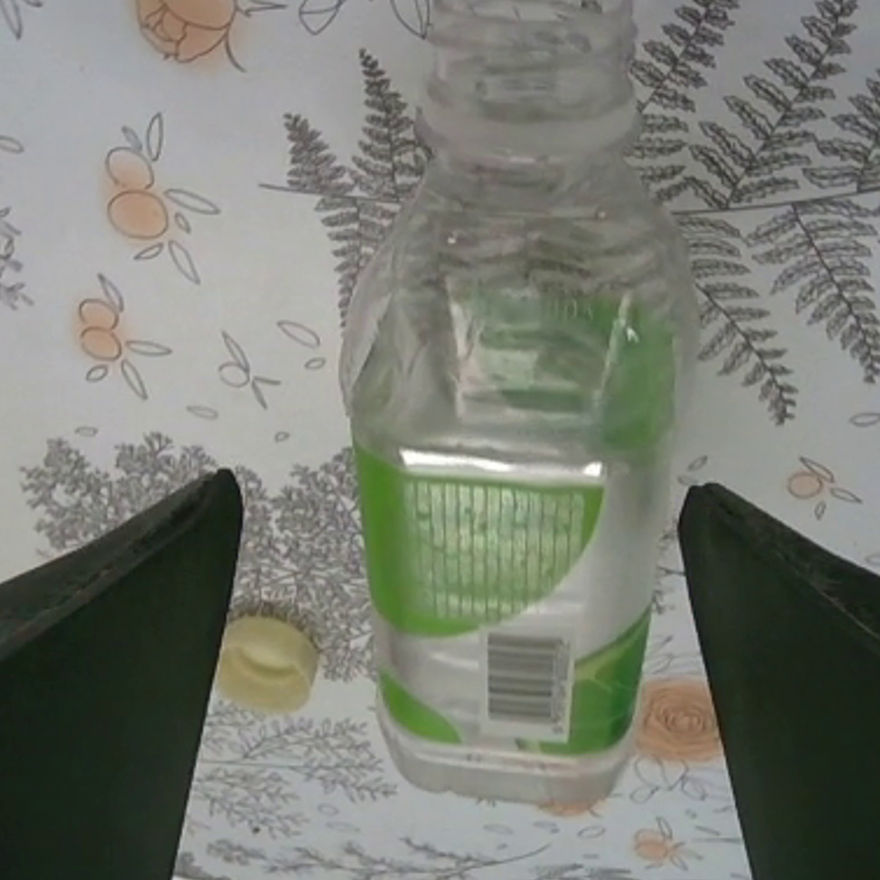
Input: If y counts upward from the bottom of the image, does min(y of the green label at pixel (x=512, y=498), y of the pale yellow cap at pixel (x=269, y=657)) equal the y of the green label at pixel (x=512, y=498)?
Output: no
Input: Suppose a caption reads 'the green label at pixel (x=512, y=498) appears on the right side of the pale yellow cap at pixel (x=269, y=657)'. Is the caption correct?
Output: yes
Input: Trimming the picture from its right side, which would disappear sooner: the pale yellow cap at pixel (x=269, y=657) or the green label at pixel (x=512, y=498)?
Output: the green label
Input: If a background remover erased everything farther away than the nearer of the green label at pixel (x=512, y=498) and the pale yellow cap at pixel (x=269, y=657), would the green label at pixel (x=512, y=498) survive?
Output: yes
